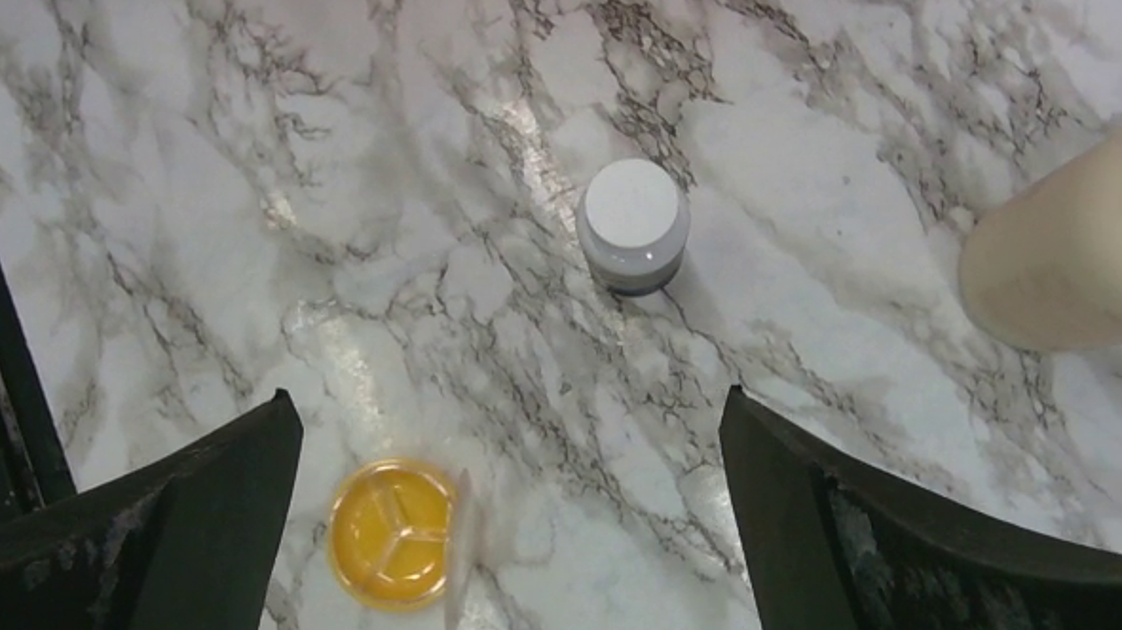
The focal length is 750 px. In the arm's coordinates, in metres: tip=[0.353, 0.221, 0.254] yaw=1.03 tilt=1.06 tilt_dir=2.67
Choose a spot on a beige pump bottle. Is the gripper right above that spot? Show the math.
Beige pump bottle: at (1050, 262)
Going straight down, the gripper lands at: (587, 441)
Offset right in the picture: about 0.187 m
Offset up in the picture: about 0.064 m
Picture right, in the arm's axes = (cos(yaw), sin(yaw)) = (cos(1.03), sin(1.03)) = (0.515, 0.857)
Picture up, in the arm's axes = (-sin(yaw), cos(yaw)) = (-0.857, 0.515)
Move = offset right * picture right + offset up * picture up = 0.187 * (0.515, 0.857) + 0.064 * (-0.857, 0.515) = (0.041, 0.193) m
Target = tip + move = (0.353, 0.221) + (0.041, 0.193) = (0.394, 0.414) m
Distance to move = sqrt(0.041^2 + 0.193^2) = 0.197 m
Lined up (within 0.02 m)? 0.197 >= 0.02, so no
